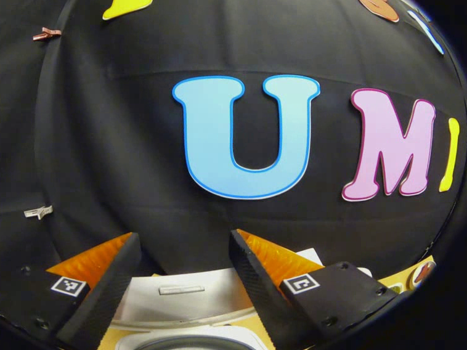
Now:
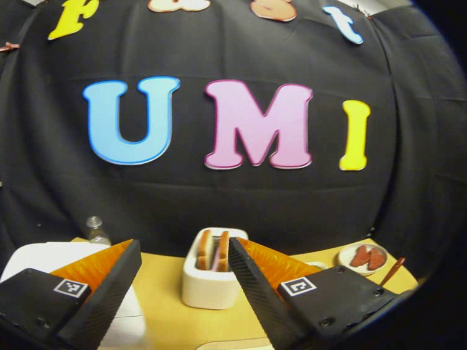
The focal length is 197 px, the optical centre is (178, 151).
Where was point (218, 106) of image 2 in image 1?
[365, 122]
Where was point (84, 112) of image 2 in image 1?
[175, 122]
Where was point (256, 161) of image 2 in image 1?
[389, 190]
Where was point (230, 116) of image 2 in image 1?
[376, 137]
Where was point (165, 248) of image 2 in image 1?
hidden
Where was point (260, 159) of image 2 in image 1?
[393, 187]
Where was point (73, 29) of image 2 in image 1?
[139, 5]
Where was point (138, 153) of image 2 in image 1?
[262, 184]
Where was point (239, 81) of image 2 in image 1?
[383, 91]
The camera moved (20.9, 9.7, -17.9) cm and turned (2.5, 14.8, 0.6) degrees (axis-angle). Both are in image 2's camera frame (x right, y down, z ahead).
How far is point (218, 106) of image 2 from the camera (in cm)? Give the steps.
Same point in image 1: (365, 122)
Lens distortion: too large to triangulate
Estimated depth ≈ 58.3 cm
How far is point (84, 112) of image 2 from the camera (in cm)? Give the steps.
Same point in image 1: (175, 122)
Lens distortion: too large to triangulate
Estimated depth ≈ 62.2 cm
